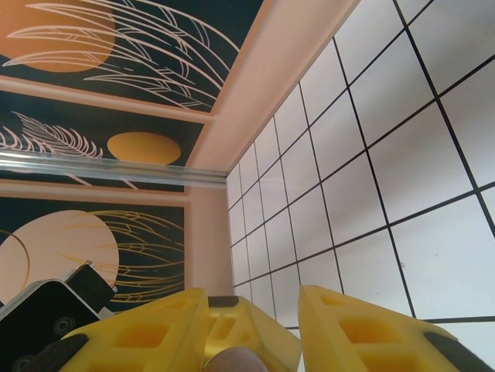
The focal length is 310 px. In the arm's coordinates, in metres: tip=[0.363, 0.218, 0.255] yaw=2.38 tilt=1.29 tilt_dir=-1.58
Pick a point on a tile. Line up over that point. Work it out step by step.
Tile: pixel (445, 246)
Where the gripper would land: right of the image
Offset right in the image ≈ -0.104 m
Offset up in the image ≈ 0.038 m
Image right, in the arm's axes = (cos(yaw), sin(yaw)) = (cos(2.38), sin(2.38)) = (-0.724, 0.690)
Image up, in the arm's axes = (-sin(yaw), cos(yaw)) = (-0.690, -0.724)
Move = offset right * image right + offset up * image up = -0.104 * (-0.724, 0.690) + 0.038 * (-0.690, -0.724) = (0.049, -0.099) m
Goal = tip + move = (0.363, 0.218) + (0.049, -0.099) = (0.412, 0.119) m
Length of the move = sqrt(0.049^2 + (-0.099)^2) = 0.110 m
Lined up to begin with (within 0.02 m)? 0.110 >= 0.02, so no
